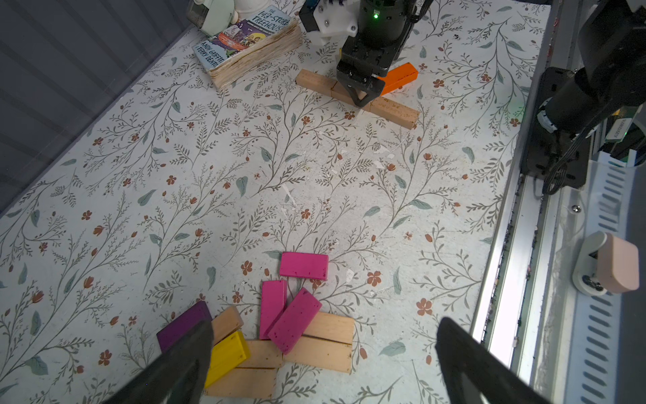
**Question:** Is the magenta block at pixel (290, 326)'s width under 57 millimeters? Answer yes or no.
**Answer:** Yes.

